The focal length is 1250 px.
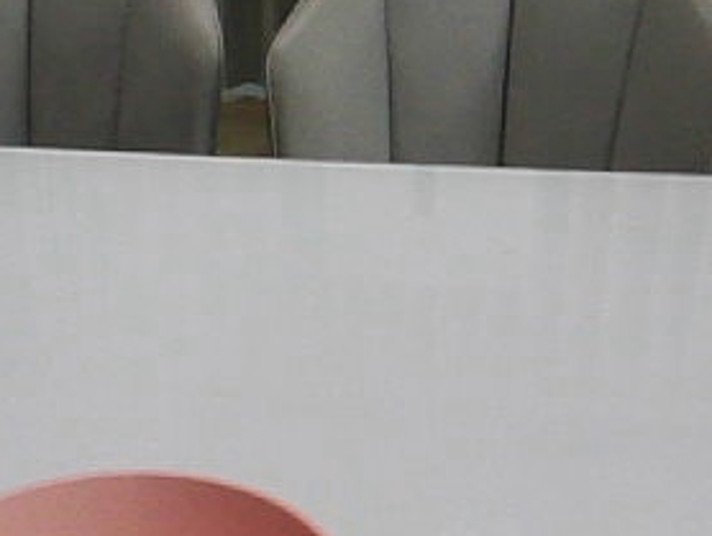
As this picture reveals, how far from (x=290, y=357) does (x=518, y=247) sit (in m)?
0.199

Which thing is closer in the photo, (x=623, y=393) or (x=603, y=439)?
(x=603, y=439)

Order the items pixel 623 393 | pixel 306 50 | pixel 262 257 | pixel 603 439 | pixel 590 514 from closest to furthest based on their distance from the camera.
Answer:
1. pixel 590 514
2. pixel 603 439
3. pixel 623 393
4. pixel 262 257
5. pixel 306 50

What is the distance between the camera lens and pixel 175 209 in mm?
808

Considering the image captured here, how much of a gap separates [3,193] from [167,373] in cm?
30.1

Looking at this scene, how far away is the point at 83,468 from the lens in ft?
1.667

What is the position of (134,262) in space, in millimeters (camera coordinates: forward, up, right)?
(717, 3, -127)

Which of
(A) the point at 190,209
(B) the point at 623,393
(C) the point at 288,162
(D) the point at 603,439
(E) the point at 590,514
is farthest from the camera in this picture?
(C) the point at 288,162

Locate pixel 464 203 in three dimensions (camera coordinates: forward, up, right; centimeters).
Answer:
(81.5, 4.1, 7.0)

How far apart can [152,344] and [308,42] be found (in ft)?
2.056

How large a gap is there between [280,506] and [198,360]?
234mm

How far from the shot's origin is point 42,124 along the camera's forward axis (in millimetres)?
1343

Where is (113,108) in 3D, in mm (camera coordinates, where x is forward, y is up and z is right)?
(1298, 162, -249)

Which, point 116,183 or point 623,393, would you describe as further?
point 116,183

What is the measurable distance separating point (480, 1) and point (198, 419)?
0.794 m

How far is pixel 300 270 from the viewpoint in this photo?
710 mm

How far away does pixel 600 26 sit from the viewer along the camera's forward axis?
3.966 ft

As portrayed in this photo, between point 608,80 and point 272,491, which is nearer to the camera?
point 272,491

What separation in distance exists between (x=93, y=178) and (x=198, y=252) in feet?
0.539

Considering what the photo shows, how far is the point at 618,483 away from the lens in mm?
498

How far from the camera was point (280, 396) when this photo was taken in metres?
0.567

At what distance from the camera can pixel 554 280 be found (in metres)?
0.696

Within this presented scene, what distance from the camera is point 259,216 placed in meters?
0.793
